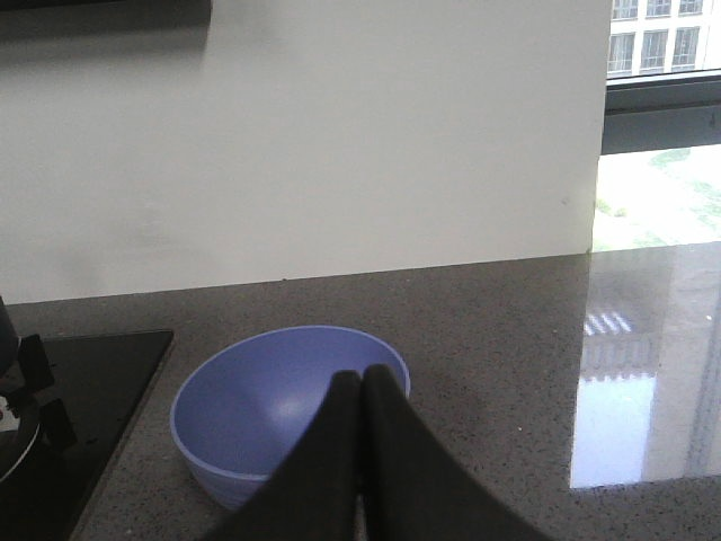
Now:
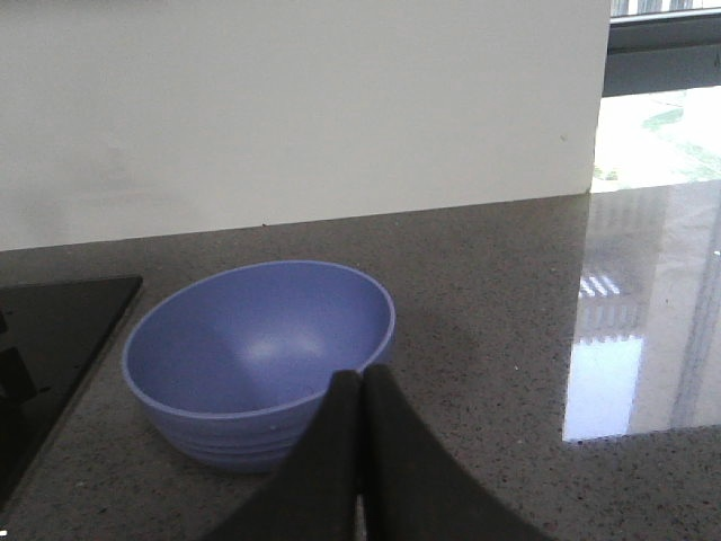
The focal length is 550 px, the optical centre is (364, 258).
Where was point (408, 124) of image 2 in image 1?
[420, 189]
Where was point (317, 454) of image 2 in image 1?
on the gripper
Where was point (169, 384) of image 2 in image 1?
[207, 442]
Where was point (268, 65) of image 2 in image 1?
[293, 138]
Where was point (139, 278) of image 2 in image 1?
[170, 333]
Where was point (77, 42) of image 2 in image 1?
[121, 116]
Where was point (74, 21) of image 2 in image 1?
[120, 99]
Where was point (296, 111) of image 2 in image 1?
[317, 177]
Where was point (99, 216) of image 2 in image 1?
[133, 271]
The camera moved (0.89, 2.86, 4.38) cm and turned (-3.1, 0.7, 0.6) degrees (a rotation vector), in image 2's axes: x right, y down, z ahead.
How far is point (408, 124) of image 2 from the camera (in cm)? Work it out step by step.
Match in image 1: (420, 189)
Lens distortion: small
With the camera's turn undone = (420, 189) rotated by (3.1, -0.7, -0.6) degrees = (413, 158)
Disparity in y = 158 - 124 = 34 px
Pixels from centre = 158 - 258 = -100 px
Depth = (focal length × move down - pixels from centre × move ahead) / disparity = (550 × 2.86 - (-100) × 4.38) / 34 = (1573 - (-438)) / 34 = 2011 / 34 = 59.1 cm
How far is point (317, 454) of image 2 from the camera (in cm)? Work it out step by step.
Match in image 1: it moves with the camera, so can't triangulate
Depth by eye ≈ 8.0 cm
